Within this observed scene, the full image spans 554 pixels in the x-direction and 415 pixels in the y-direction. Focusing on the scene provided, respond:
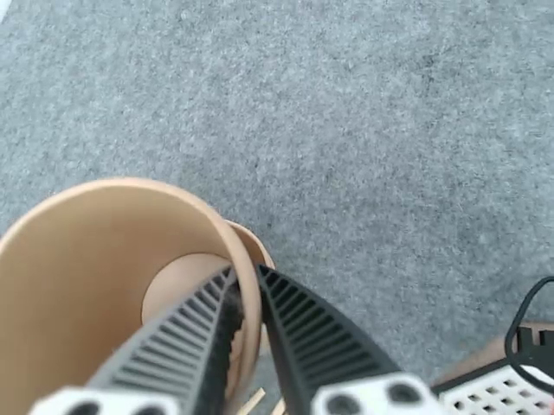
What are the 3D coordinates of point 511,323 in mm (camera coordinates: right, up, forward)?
(152, -74, 253)

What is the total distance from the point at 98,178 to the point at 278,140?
0.559 feet

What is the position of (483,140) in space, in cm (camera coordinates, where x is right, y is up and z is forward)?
(16.0, 5.2, 30.1)

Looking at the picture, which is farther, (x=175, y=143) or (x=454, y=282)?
(x=175, y=143)

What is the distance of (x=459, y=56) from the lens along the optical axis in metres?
0.332

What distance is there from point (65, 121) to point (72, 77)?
0.056m

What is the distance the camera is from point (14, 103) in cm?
41.9

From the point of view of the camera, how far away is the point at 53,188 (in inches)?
14.44

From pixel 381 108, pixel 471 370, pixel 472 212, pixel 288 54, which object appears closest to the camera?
pixel 471 370

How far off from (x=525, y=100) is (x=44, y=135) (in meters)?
0.436

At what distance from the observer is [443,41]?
0.340m

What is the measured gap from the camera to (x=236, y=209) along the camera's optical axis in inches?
12.64

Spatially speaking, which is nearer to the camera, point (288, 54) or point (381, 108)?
point (381, 108)

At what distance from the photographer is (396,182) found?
302 mm

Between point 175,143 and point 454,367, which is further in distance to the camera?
point 175,143

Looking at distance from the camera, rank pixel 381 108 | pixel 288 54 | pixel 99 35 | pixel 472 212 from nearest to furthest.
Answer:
pixel 472 212, pixel 381 108, pixel 288 54, pixel 99 35

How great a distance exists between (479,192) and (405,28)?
168 mm

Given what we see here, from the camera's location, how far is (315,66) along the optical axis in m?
0.358

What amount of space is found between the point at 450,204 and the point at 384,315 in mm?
95

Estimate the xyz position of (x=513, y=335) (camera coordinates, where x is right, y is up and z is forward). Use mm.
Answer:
(149, -79, 244)

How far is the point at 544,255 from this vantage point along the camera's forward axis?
0.263 metres

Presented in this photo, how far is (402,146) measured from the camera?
1.025 ft

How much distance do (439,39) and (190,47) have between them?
23.7 centimetres
